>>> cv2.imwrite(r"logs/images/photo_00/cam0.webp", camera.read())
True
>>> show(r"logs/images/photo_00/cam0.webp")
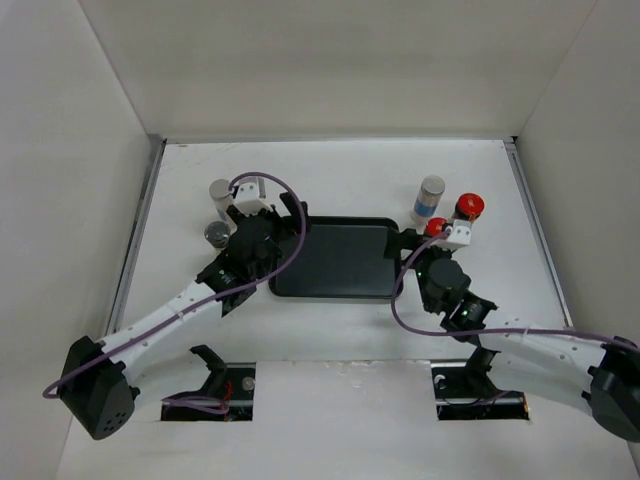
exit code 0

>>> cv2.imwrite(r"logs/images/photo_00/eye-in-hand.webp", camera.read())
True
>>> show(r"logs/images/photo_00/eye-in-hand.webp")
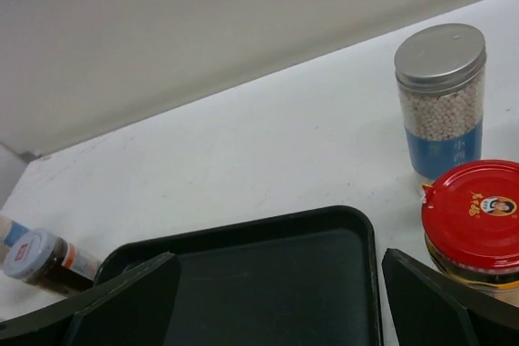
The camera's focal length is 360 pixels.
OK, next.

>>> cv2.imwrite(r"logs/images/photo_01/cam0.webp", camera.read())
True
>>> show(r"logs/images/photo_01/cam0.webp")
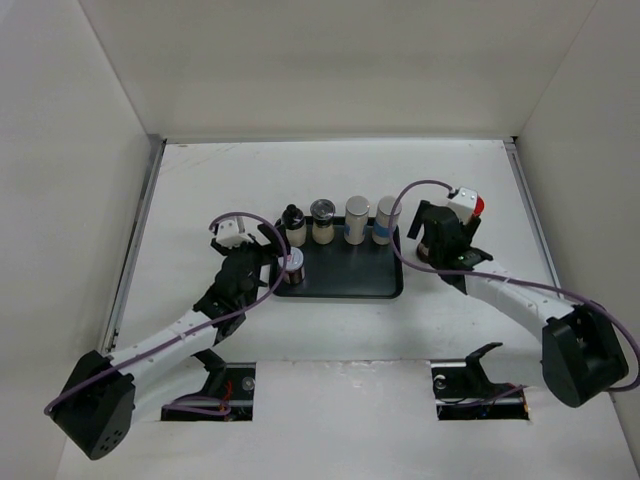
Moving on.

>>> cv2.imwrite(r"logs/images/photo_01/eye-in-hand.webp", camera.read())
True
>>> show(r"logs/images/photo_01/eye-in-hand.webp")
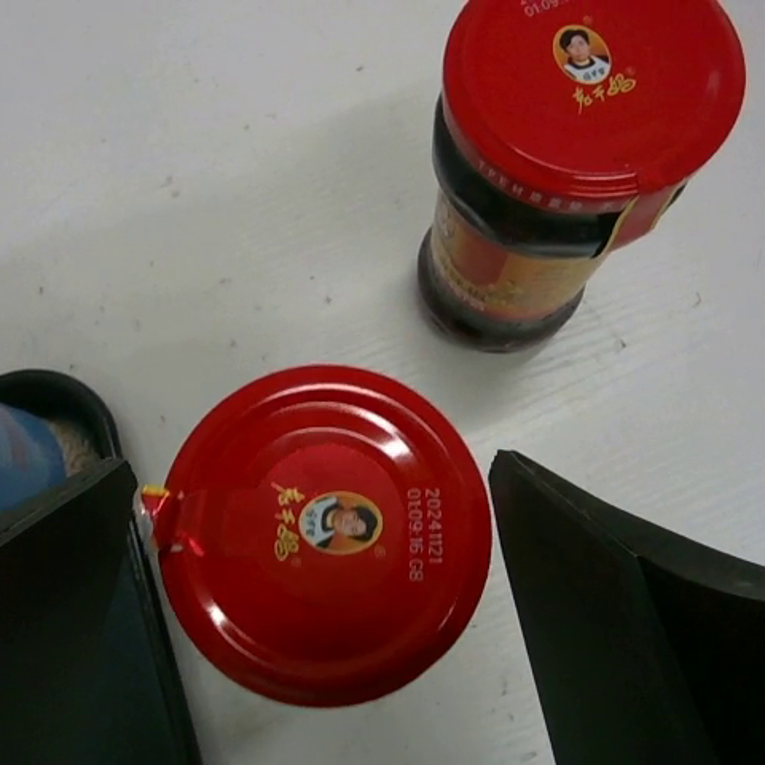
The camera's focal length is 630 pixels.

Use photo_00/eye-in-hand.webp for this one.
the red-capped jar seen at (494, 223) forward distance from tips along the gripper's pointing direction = 2.5 centimeters
